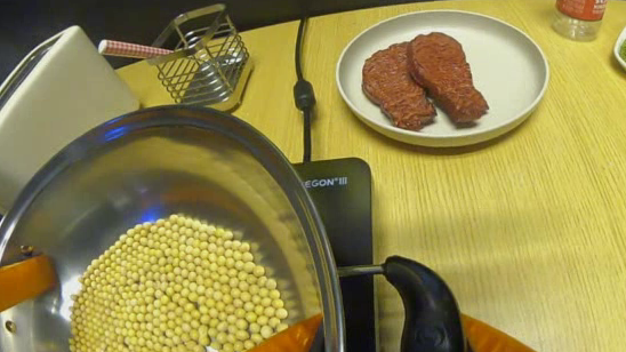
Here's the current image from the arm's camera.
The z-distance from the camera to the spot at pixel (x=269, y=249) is 7.9 in.
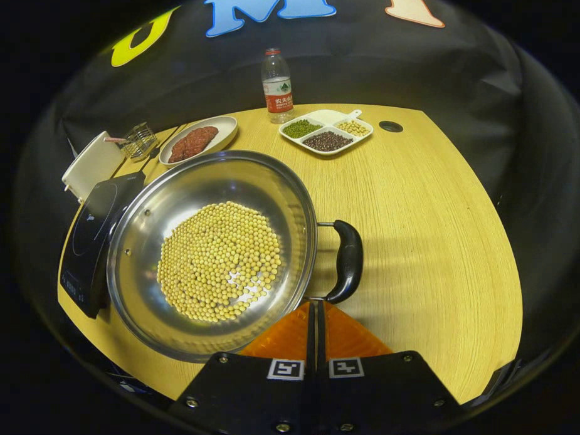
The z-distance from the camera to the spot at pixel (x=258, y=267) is 8.5 in.
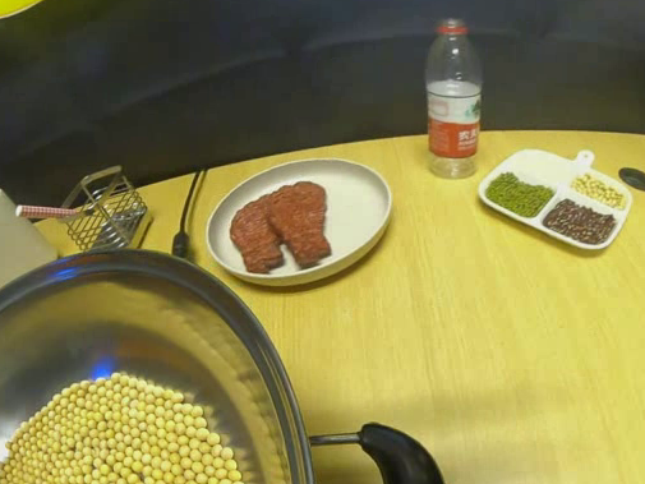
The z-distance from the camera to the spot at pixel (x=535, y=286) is 13.3 in.
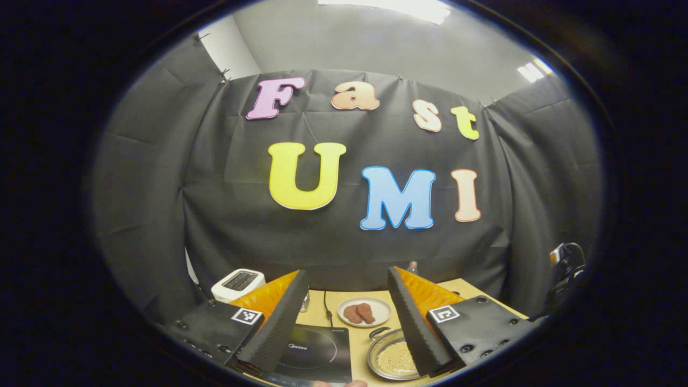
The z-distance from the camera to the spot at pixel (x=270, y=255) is 26.5 in.
